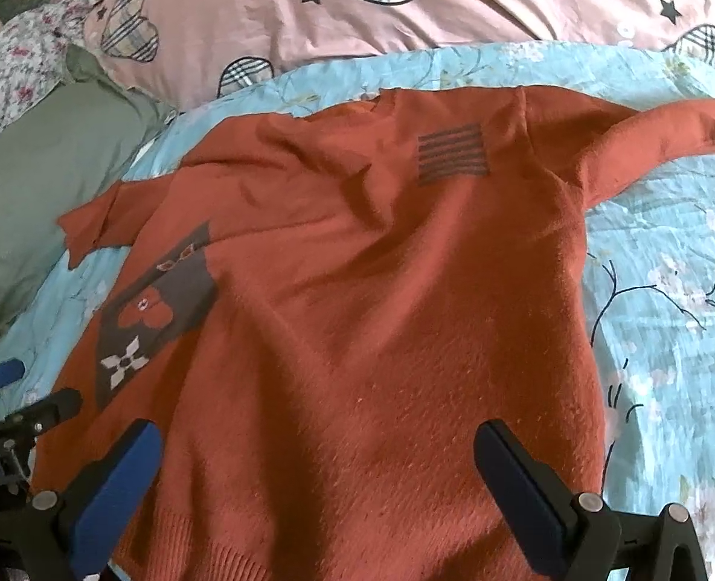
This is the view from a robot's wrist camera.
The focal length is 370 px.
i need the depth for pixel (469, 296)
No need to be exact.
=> Estimated at 0.21 metres.
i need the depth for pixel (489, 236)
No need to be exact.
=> Estimated at 0.24 metres.
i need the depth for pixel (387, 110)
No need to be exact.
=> Estimated at 0.40 metres.
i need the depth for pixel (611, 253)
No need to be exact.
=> Estimated at 0.21 metres.
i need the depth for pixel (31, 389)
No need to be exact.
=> Estimated at 0.30 metres.
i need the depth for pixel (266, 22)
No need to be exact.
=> Estimated at 0.48 metres.
